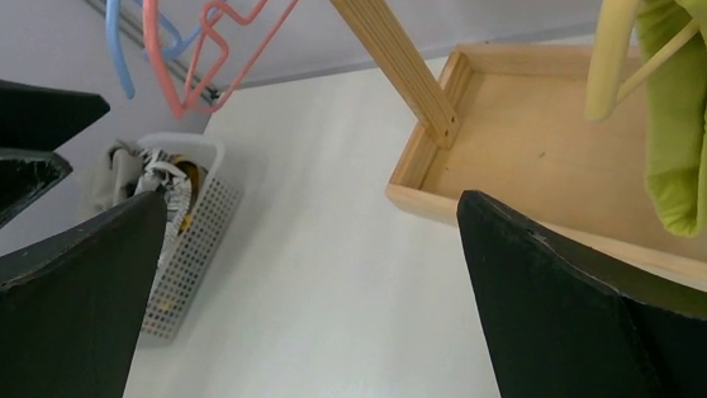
The fingertips would come level with the yellow-green garment at (687, 131) after a forward move of 0.083 m.
The side of the gripper that the yellow-green garment at (687, 131) is on is the right.
